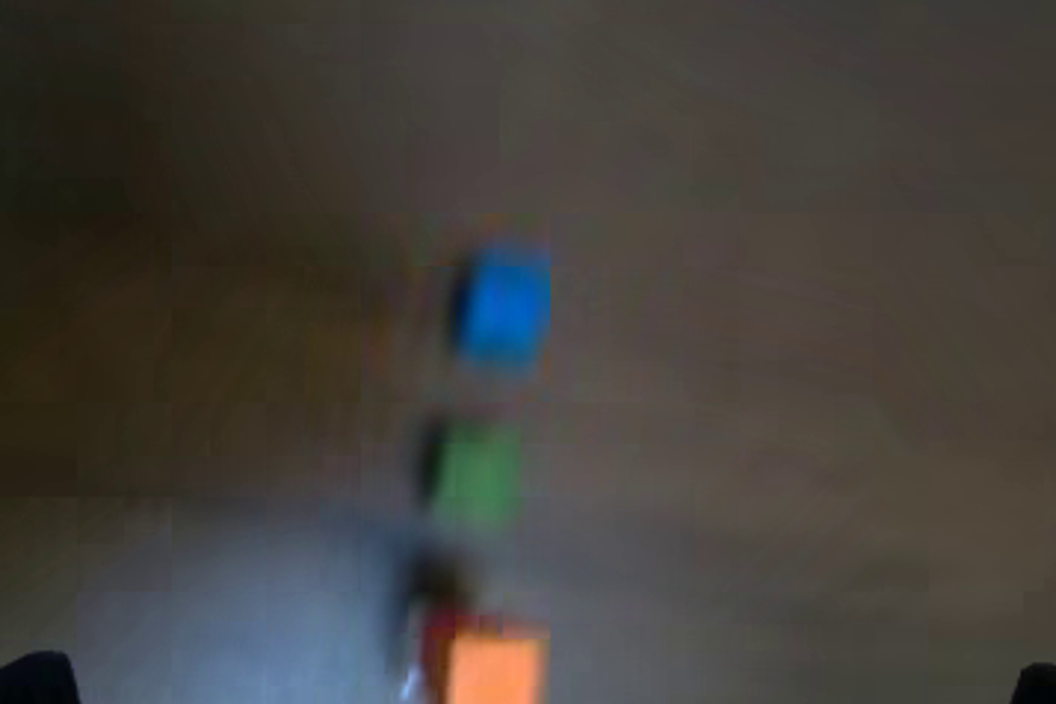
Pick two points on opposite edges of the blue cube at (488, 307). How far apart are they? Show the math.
Physical span ≈ 3.3 cm
Opposite edges: (457, 307), (545, 307)
Span in pixels = 545 - 457 = 88 px
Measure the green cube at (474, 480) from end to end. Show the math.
Physical span ≈ 3.9 cm
Opposite edges: (474, 424), (474, 528)
Span in pixels = 528 - 424 = 104 px
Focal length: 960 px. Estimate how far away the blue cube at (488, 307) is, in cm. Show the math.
Depth = focal length · physical span / span in pixels = 960 · 3.3 / 88 = 36.0 cm
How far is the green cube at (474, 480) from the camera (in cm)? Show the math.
Depth = focal length · physical span / span in pixels = 960 · 3.9 / 104 = 36.0 cm
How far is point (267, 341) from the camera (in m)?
0.345
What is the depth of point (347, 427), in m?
0.350
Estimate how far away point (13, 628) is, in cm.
30.7
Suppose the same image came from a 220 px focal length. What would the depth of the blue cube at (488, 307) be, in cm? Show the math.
Depth = focal length · physical span / span in pixels = 220 · 3.3 / 88 = 8.2 cm
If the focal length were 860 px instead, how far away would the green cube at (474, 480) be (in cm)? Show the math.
Depth = focal length · physical span / span in pixels = 860 · 3.9 / 104 = 32.2 cm
